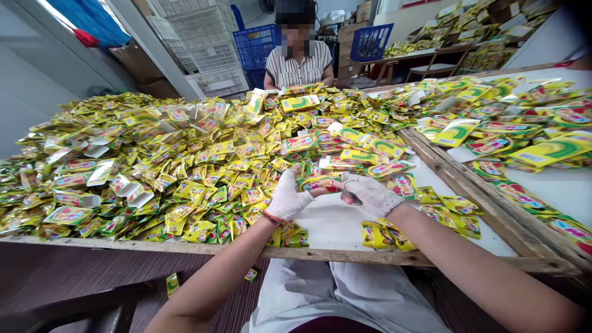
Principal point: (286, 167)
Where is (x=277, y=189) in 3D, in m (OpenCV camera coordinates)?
(-0.019, 0.062, 0.308)

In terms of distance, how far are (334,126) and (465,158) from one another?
375mm

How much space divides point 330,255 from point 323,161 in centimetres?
30.4

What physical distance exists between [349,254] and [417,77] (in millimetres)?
2955

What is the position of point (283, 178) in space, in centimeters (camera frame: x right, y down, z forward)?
(-0.6, 3.1, 31.3)

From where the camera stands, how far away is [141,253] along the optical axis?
1.005m

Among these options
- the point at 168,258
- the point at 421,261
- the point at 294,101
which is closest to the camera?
the point at 421,261

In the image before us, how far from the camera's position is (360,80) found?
2.619 metres

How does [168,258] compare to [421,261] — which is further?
[168,258]

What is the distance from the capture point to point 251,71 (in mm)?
1726

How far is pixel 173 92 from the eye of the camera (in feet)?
6.879

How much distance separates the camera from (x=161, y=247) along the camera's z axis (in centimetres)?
32.4

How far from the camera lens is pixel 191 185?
409 millimetres

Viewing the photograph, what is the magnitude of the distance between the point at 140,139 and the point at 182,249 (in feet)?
1.815

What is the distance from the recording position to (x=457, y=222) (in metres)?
0.283

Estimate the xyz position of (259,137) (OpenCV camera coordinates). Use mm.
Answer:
(-92, -134, 490)

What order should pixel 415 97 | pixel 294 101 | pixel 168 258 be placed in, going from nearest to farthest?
1. pixel 294 101
2. pixel 415 97
3. pixel 168 258

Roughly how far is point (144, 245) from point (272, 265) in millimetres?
367

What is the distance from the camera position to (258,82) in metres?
2.026

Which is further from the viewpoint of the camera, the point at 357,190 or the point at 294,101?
the point at 294,101

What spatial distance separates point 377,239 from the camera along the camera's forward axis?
0.917ft

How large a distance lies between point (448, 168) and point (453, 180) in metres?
0.047

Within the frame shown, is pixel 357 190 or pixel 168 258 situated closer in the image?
pixel 357 190
